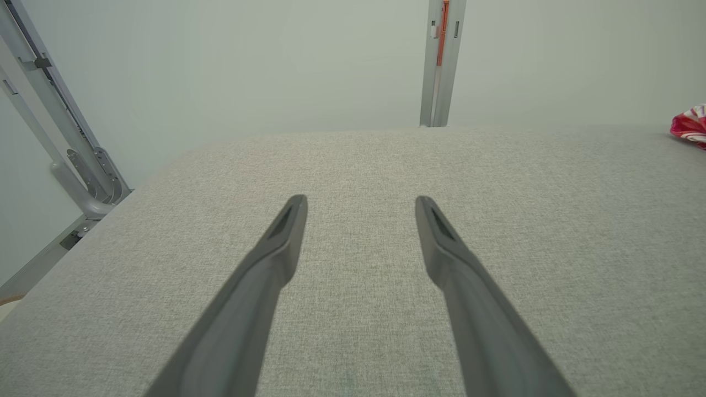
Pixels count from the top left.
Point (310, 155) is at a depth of 38.1 centimetres.
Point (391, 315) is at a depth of 19.0 centimetres.
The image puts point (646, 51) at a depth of 64.2 centimetres.
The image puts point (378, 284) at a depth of 20.8 centimetres.
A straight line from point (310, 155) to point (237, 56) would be 47.5 centimetres long.
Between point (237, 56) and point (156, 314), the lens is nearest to point (156, 314).
